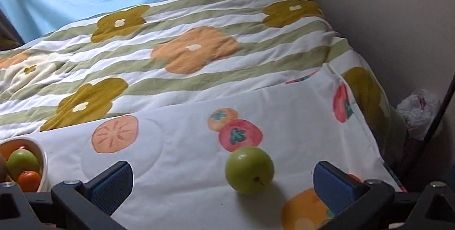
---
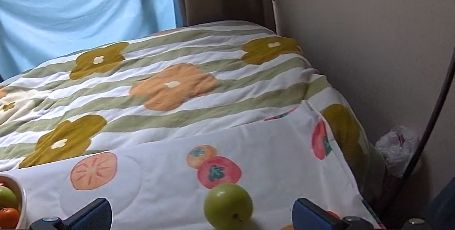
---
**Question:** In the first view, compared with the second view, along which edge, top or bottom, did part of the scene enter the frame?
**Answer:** bottom

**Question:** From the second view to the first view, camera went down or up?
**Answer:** down

